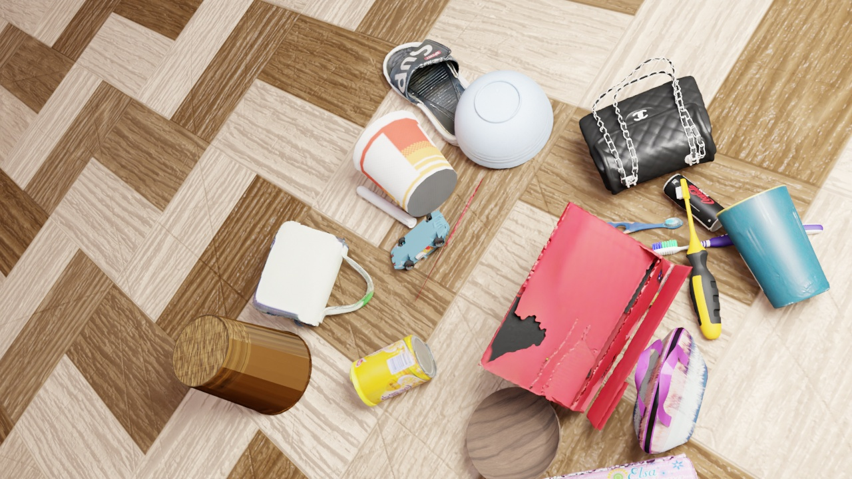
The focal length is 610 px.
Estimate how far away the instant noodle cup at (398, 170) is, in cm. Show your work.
Edge pixels: (367, 125), (443, 202)
Actual span ≈ 16.5 cm
Span in pixels = √((443 − 367)² + (202 − 125)²) = 108 px
Depth = focal length × actual span / span in pixels = 610 × 16.5 / 108 = 93.2 cm
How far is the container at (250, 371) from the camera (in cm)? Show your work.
Edge pixels: (176, 339), (308, 384)
Actual span ≈ 20.4 cm
Span in pixels = √((308 − 176)² + (384 − 339)²) = 139 px
Depth = focal length × actual span / span in pixels = 610 × 20.4 / 139 = 89.5 cm
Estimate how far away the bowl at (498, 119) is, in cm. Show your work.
Edge pixels: (454, 119), (553, 119)
Actual span ≈ 14.5 cm
Span in pixels = 553 − 454 = 99 px
Depth = focal length × actual span / span in pixels = 610 × 14.5 / 99 = 89.3 cm
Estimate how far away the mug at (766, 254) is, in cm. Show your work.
Edge pixels: (749, 197), (796, 303)
Actual span ≈ 12.9 cm
Span in pixels = √((796 − 749)² + (303 − 197)²) = 116 px
Depth = focal length × actual span / span in pixels = 610 × 12.9 / 116 = 67.8 cm
